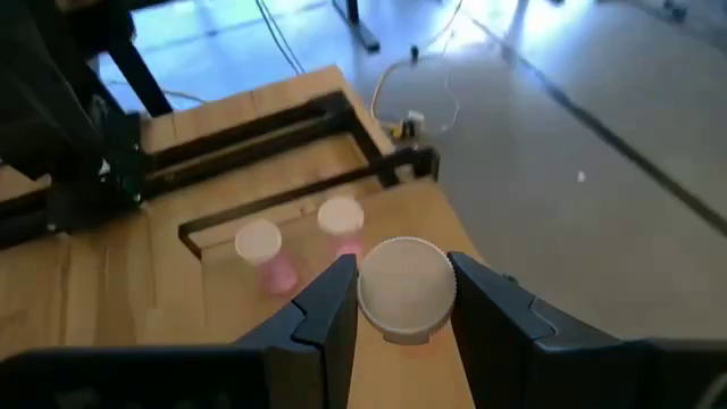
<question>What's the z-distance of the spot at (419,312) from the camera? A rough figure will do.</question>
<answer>Estimated at 9cm.</answer>
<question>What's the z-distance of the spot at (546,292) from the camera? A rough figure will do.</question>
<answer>Estimated at 124cm.</answer>
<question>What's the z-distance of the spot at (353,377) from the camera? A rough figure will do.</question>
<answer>Estimated at 22cm.</answer>
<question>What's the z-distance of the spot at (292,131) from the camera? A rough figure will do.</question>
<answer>Estimated at 57cm.</answer>
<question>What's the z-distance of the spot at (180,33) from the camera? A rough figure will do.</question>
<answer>Estimated at 255cm.</answer>
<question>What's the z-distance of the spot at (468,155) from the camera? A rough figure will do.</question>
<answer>Estimated at 165cm.</answer>
